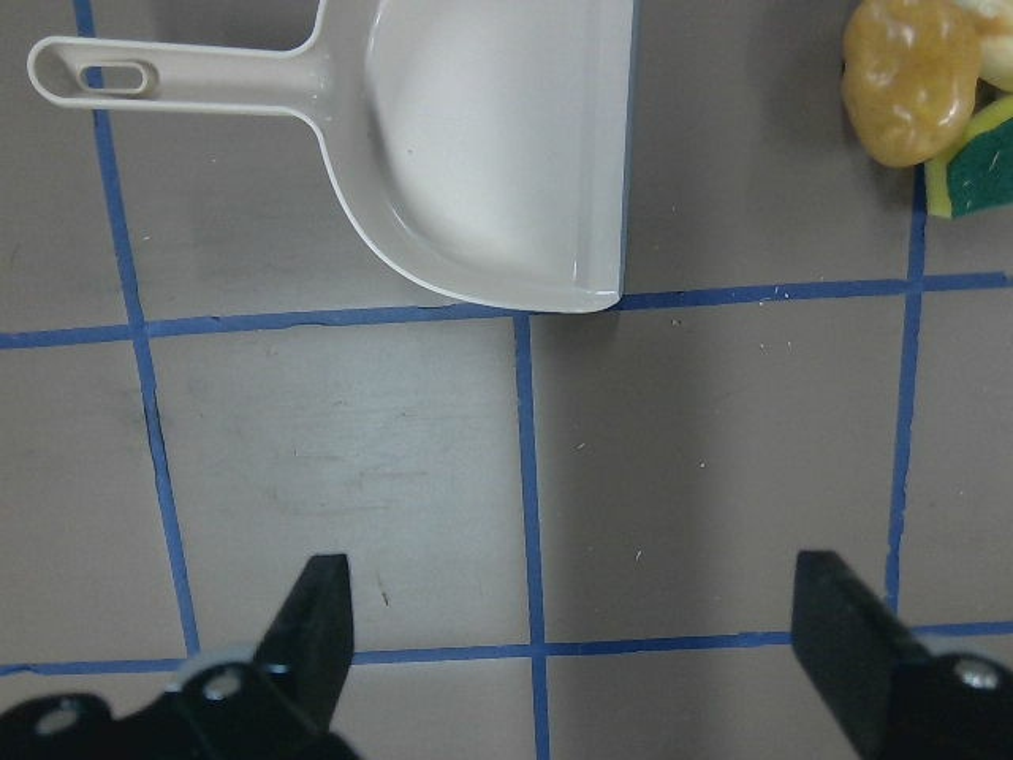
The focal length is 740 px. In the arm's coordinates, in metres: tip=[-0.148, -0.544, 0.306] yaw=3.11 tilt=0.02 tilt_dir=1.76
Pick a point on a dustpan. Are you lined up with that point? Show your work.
Dustpan: at (466, 119)
Spot straight below the gripper: (547, 329)
Offset right in the picture ≈ -0.045 m
Offset up in the picture ≈ 0.125 m
Picture right, in the arm's axes = (cos(yaw), sin(yaw)) = (cos(3.11), sin(3.11)) = (-1.000, 0.032)
Picture up, in the arm's axes = (-sin(yaw), cos(yaw)) = (-0.032, -1.000)
Move = offset right * picture right + offset up * picture up = -0.045 * (-1.000, 0.032) + 0.125 * (-0.032, -1.000) = (0.041, -0.126) m
New position = tip + move = (-0.148, -0.544) + (0.041, -0.126) = (-0.107, -0.670) m
Distance to move = sqrt(0.041^2 + (-0.126)^2) = 0.133 m
Lined up (within 0.02 m)? 0.133 >= 0.02, so no
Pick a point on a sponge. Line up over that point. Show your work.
Sponge: at (969, 178)
Spot straight below the gripper: (547, 329)
Offset right in the picture ≈ 0.233 m
Offset up in the picture ≈ 0.086 m
Picture right, in the arm's axes = (cos(yaw), sin(yaw)) = (cos(3.11), sin(3.11)) = (-1.000, 0.032)
Picture up, in the arm's axes = (-sin(yaw), cos(yaw)) = (-0.032, -1.000)
Move = offset right * picture right + offset up * picture up = 0.233 * (-1.000, 0.032) + 0.086 * (-0.032, -1.000) = (-0.236, -0.079) m
New position = tip + move = (-0.148, -0.544) + (-0.236, -0.079) = (-0.384, -0.623) m
Distance to move = sqrt((-0.236)^2 + (-0.079)^2) = 0.249 m
Lined up before moving (within 0.02 m)? 0.249 >= 0.02, so no
